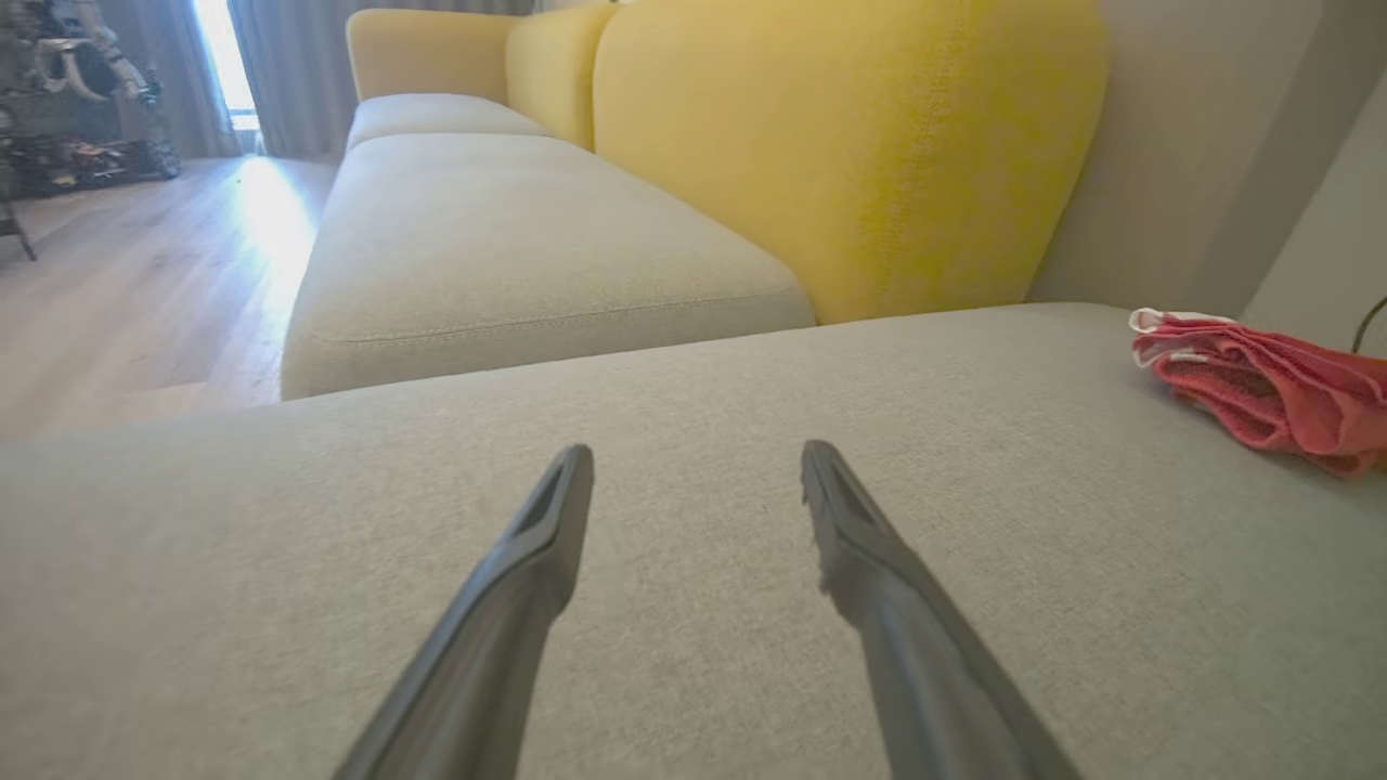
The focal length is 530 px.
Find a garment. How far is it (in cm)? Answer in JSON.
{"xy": [1267, 390], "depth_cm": 30.1}
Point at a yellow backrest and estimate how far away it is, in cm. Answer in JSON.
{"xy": [846, 152], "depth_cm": 60.9}
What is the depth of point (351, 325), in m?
0.455
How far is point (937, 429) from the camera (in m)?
0.292
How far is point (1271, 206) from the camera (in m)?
0.587
